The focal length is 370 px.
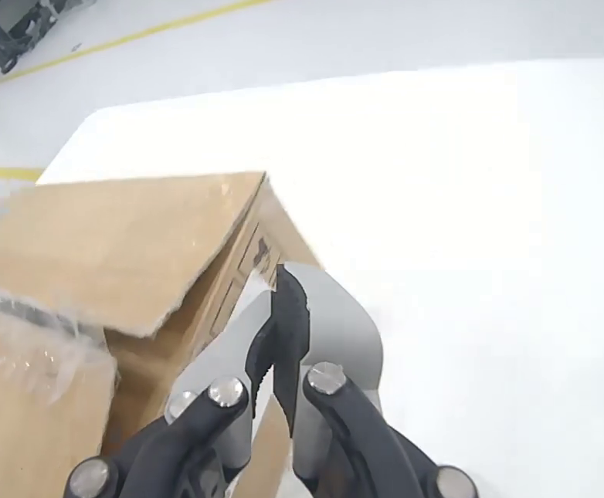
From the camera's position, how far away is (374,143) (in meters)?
0.435

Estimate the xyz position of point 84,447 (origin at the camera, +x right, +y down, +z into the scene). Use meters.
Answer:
(-0.096, 0.087, 0.146)

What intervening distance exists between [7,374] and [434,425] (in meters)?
0.279

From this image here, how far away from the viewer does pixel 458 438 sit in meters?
0.247

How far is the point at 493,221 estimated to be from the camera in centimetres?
32.8

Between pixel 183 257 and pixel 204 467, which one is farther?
pixel 183 257

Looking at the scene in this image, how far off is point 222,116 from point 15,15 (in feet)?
17.957

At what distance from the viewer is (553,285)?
28.1 cm

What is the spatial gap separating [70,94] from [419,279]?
3.454m

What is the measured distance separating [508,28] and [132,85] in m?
2.187

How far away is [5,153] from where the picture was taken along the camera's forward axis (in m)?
2.827

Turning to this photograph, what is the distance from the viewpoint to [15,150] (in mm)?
2750

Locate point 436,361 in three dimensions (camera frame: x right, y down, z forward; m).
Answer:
(0.102, 0.087, 0.282)

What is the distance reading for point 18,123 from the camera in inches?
120.86

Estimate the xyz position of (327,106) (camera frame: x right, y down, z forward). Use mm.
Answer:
(29, -185, 506)

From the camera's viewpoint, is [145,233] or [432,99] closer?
[145,233]

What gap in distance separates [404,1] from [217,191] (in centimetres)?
193.8

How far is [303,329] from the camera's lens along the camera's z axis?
0.091m

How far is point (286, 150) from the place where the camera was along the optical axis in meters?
0.490

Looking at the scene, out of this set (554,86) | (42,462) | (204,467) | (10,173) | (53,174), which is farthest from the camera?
(10,173)

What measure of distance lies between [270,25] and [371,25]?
2.184 feet

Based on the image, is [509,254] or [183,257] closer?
[183,257]

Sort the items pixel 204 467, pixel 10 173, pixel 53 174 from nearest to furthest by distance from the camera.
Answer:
pixel 204 467 → pixel 53 174 → pixel 10 173
